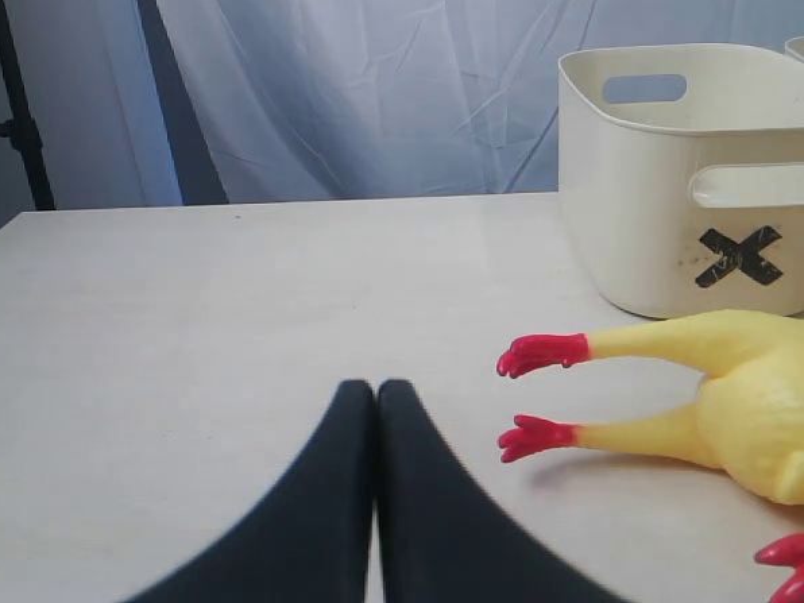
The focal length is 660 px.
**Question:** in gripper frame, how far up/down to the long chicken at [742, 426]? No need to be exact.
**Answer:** down by 11cm

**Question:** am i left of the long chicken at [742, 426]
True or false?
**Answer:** true

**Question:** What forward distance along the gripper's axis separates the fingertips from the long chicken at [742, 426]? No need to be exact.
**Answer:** about 16cm

